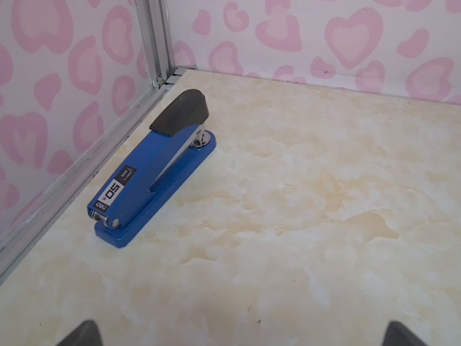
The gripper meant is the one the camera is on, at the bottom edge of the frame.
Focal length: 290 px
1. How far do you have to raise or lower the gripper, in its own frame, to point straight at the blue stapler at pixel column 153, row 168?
Down 0.8 in
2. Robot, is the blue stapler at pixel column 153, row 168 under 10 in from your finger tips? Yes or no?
Yes
